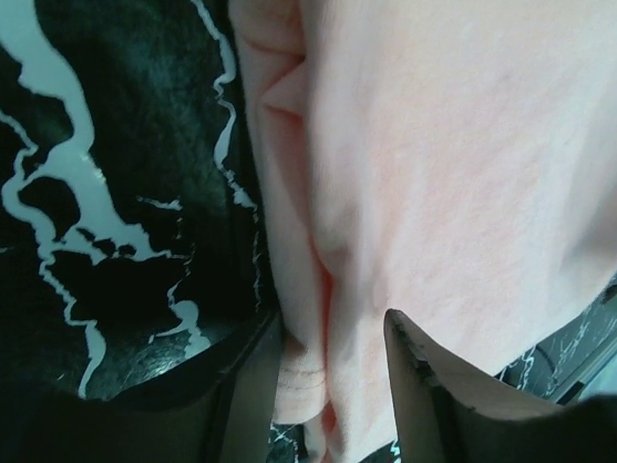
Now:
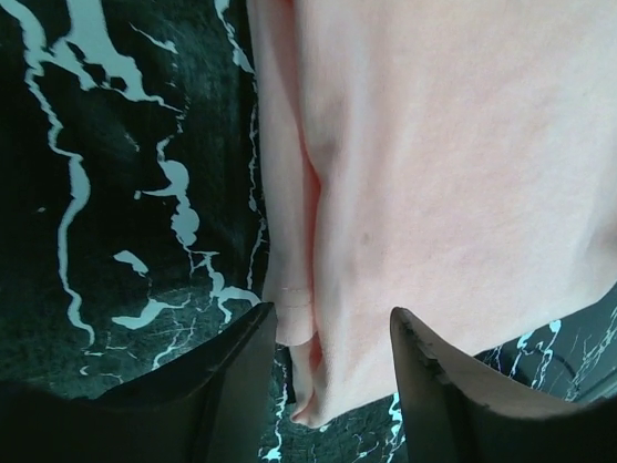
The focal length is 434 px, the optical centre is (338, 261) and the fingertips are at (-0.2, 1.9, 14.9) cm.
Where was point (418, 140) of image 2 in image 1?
[419, 216]
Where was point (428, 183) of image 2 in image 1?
[429, 251]
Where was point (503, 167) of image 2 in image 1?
[497, 224]
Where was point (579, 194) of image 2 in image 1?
[564, 228]
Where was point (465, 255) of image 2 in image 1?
[464, 305]
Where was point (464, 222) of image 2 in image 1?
[462, 277]
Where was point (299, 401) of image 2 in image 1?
[313, 457]
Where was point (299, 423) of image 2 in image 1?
out of view
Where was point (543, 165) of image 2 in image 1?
[533, 214]
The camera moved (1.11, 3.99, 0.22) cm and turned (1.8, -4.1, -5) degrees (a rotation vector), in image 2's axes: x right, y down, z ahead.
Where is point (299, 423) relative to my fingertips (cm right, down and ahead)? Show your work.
Match in image 1: out of view, so can't triangulate
Depth by eye: about 20.2 cm
Right of the camera = (x - centre x) * depth / focal length = (299 - 338) * 20.2 / 434 = -1.8 cm
Down from the camera = (y - centre y) * depth / focal length = (423 - 261) * 20.2 / 434 = 7.5 cm
From the fingertips = (right, down, depth) - fingertips = (-1.8, 7.5, 20.2) - (-0.2, 1.9, 14.9) = (-1.6, 5.6, 5.3) cm
If I closed now, would that point be between the fingertips? no
